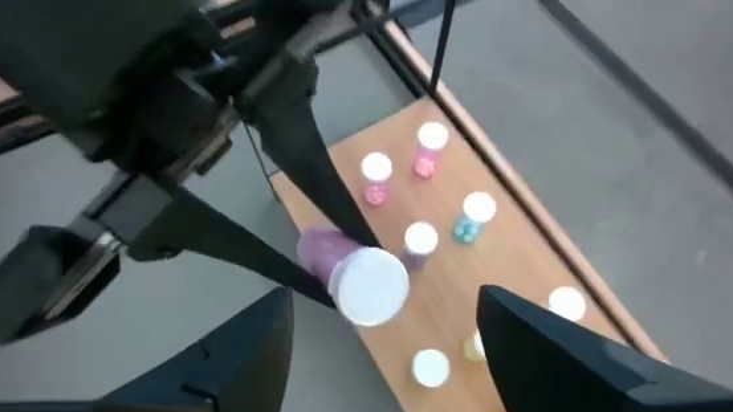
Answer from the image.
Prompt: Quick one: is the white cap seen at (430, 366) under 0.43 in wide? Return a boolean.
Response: False

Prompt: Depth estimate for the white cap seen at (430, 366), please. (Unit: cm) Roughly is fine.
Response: About 31 cm.

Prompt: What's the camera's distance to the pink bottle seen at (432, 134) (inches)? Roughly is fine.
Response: About 15 in.

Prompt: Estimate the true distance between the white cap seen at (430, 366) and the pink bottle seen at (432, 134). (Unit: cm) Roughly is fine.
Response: About 20 cm.

